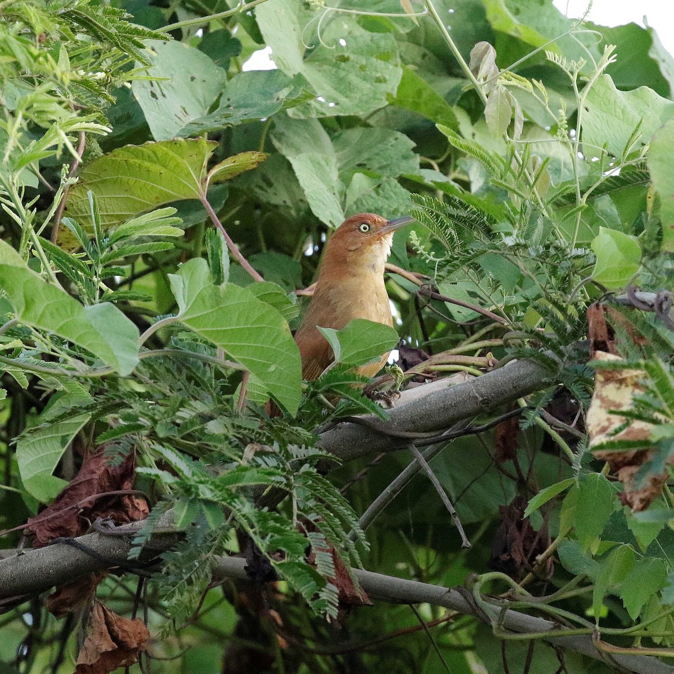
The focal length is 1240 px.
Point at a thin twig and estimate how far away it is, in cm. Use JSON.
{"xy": [67, 188], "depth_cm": 84.7}
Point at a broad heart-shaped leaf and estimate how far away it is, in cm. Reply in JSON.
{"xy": [139, 179], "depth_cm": 87.0}
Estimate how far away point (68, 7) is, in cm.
68.3
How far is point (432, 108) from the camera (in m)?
1.047
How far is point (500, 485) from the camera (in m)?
0.996
